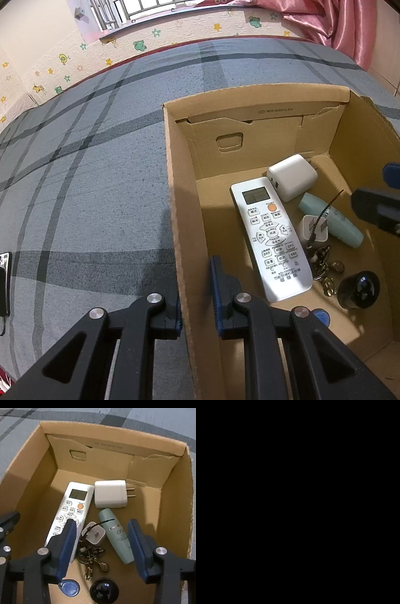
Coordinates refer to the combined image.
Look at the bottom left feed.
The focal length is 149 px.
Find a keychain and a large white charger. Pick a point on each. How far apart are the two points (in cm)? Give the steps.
Keychain: pixel (92, 558), depth ≈ 19.3 cm
Large white charger: pixel (110, 494), depth ≈ 22.7 cm
Gap in the image plane ≈ 9.5 cm
Depth gap = 22.7 − 19.3 = 3.4 cm
Distance = √(gap in the image plane² + depth gap²) = √(9.5² + 3.4²) = 10.1 cm
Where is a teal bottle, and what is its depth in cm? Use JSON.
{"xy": [117, 535], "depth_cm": 19.5}
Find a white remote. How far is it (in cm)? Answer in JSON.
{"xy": [73, 508], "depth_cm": 22.6}
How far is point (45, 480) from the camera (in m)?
0.243
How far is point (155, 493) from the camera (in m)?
0.251
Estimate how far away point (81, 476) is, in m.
0.278
